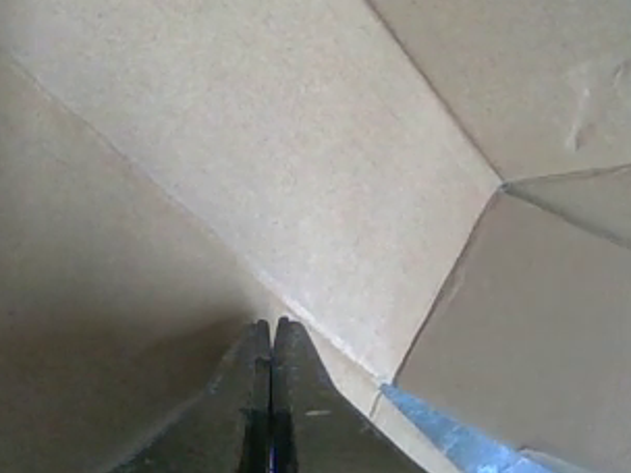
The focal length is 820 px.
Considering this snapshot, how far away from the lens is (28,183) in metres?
0.121

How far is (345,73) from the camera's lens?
16.4 centimetres

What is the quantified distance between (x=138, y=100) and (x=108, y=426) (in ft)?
0.181

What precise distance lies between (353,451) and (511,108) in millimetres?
110

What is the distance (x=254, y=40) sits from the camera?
14.7 cm

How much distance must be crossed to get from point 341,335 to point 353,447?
8.6cm

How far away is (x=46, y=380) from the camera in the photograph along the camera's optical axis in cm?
12.8

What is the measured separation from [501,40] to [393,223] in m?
0.047

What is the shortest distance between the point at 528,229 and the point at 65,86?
12.0 centimetres

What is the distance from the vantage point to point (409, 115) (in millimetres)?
181

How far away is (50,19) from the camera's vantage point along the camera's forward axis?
120 mm

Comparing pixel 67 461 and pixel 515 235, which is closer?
pixel 67 461

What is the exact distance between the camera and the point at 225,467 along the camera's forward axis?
3.29 inches

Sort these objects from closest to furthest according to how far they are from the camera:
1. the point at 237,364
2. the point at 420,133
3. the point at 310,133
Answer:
1. the point at 237,364
2. the point at 310,133
3. the point at 420,133

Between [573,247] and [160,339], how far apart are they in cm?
10.2

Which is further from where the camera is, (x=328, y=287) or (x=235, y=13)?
(x=328, y=287)

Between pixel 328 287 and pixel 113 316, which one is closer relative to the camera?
pixel 113 316

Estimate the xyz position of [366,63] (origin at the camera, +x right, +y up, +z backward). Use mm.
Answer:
(10, 35, -168)

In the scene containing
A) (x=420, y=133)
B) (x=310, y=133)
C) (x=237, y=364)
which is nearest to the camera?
(x=237, y=364)

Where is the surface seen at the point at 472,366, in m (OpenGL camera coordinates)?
(0.036, -0.030, -0.190)

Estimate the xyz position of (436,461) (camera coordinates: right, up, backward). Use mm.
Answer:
(29, -54, -197)

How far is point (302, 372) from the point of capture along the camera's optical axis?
118mm

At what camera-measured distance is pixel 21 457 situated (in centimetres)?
12.7
